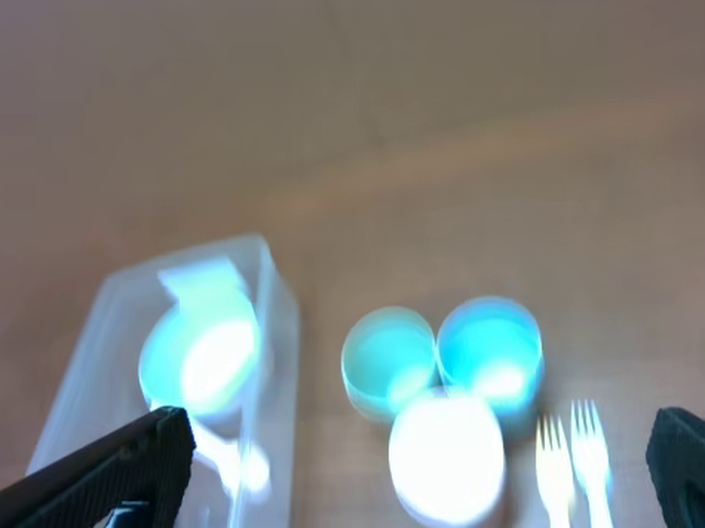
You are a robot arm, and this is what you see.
Compared with the fingertips, the teal cup at (389, 362) sits off to the side by 2.2 cm left.
Compared with the fingertips, the fork at (589, 451) sits off to the side by 13.3 cm right.
The approach depth from the fingertips to the teal cup at (389, 362) is about 27.0 cm.
